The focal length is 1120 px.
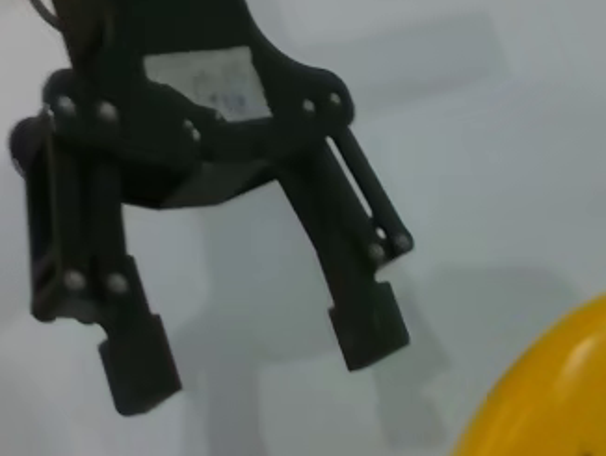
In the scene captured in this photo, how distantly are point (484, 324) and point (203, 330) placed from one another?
95 mm

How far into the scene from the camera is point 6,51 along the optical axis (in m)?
0.50

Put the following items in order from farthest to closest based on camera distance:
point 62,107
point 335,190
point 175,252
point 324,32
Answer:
point 324,32
point 175,252
point 335,190
point 62,107

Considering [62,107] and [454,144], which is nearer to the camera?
[62,107]

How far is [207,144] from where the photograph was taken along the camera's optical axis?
0.856ft

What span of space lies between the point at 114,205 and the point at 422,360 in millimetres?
152

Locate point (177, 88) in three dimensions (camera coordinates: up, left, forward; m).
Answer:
(0.032, 0.029, 0.263)

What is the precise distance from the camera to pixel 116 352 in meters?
0.24

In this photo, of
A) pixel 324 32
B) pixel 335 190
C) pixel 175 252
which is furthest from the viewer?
pixel 324 32

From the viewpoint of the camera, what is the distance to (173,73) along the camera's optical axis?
0.26 metres

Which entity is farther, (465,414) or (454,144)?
(454,144)

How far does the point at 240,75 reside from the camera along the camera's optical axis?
0.27 meters

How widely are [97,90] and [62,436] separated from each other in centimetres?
13.9

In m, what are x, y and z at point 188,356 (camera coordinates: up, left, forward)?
(-0.043, 0.038, 0.371)

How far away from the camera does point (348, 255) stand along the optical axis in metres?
0.28

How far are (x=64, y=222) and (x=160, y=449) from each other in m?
0.12

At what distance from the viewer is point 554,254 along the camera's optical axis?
1.323ft

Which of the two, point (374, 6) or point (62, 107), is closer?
point (62, 107)

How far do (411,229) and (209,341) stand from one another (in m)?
0.09

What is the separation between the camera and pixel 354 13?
516 millimetres

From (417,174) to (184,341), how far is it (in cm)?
11.8

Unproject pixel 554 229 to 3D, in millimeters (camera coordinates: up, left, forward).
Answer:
(-1, -91, 412)

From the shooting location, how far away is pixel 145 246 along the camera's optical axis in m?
0.41
